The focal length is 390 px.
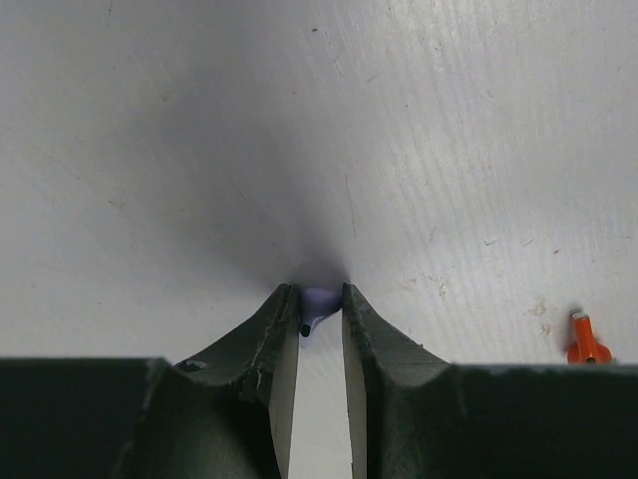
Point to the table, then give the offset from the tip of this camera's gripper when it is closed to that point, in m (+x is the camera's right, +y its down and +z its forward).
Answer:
[200,150], offset (-0.037, -0.047, -0.030)

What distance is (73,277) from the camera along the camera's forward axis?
0.15 metres

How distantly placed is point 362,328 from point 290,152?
0.190 feet

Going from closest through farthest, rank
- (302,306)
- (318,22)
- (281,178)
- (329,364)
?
1. (318,22)
2. (281,178)
3. (302,306)
4. (329,364)

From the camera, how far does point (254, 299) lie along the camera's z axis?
0.15m

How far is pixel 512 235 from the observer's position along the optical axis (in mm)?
136

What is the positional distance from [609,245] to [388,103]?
9.8 centimetres

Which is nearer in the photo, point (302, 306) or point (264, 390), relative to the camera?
point (264, 390)

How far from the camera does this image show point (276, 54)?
105 mm

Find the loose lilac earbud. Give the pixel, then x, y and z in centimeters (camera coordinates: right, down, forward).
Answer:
(317, 297), at (-0.1, 2.0, 14.6)

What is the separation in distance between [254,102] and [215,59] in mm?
15

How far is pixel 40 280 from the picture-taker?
14.8 centimetres

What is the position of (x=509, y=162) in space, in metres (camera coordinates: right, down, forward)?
(0.060, -0.025, 0.122)

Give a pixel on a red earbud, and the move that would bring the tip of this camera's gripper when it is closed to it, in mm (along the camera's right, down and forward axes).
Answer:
[587,340], offset (107, 21, 5)

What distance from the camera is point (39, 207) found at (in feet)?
0.43

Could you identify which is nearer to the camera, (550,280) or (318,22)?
(318,22)

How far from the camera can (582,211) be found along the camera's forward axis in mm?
131

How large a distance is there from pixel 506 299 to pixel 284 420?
100 mm

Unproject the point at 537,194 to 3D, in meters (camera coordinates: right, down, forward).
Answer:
(0.072, -0.016, 0.127)

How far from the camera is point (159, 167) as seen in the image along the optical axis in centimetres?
12.3
